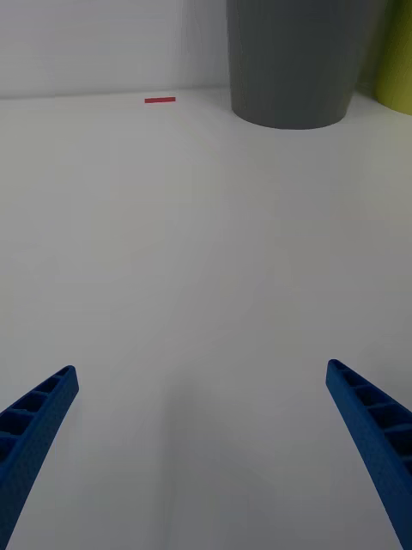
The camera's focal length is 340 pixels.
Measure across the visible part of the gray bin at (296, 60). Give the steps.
Physical size ≈ 15.7 cm
Opposite edges: (229, 64), (363, 64)
Size in the image = 363 - 229 = 134 px
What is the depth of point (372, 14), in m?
0.343
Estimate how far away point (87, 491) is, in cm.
14.9
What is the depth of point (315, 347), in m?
0.198
